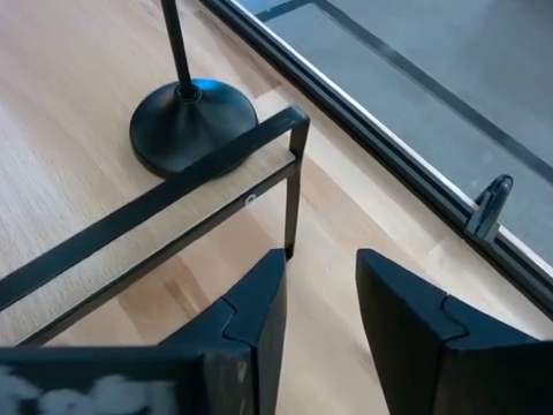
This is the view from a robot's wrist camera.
[request] Tell me how to nudge the arm so it's aiming right at the black stem holder at pixel (194, 115). Roughly is fine. Reply in plain English.
[reply] Shift it 61 millimeters to the left and 32 millimeters up.
[request] From the fingertips, how far forward (along the gripper axis) is the black stem holder at pixel (194, 115)? Roughly is fine. Reply in plain English.
[reply] Still 96 millimeters.
